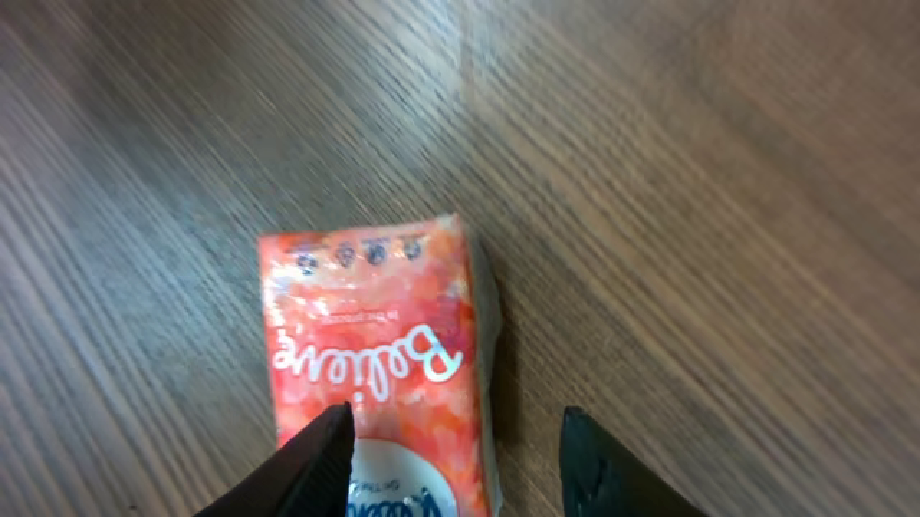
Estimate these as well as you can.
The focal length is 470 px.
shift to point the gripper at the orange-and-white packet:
left by 15 millimetres, then up by 24 millimetres
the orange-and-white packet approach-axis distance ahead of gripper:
10 millimetres
